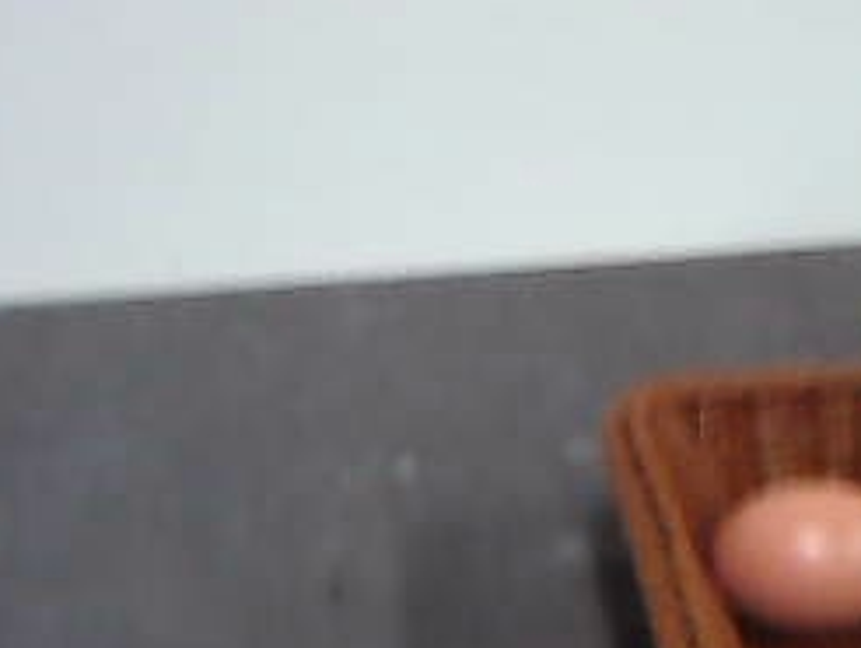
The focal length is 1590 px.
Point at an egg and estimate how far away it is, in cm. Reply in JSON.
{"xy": [820, 551], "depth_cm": 43.6}
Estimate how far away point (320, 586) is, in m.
0.50
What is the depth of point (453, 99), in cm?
71.7
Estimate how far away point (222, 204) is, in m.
0.72
